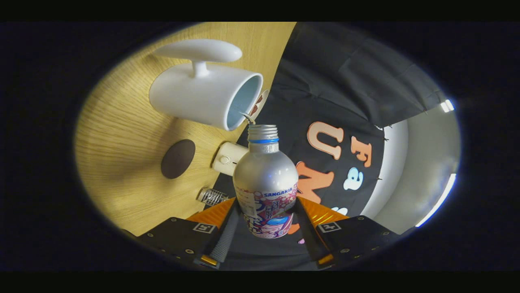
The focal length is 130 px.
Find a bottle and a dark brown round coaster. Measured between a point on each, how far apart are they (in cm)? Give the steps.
Bottle: pixel (266, 173), depth: about 10.4 cm
Dark brown round coaster: pixel (179, 154), depth: about 20.2 cm
Offset across the image: about 15.2 cm
Depth offset = 20.2 - 10.4 = 9.8 cm
Total distance = sqrt(offset across the image^2 + depth offset^2) = sqrt(15.2^2 + 9.8^2) = 18.1 cm
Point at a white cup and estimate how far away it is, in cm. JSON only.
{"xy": [201, 92], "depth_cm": 8.4}
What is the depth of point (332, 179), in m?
0.806
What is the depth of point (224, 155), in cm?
43.4
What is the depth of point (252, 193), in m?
0.106
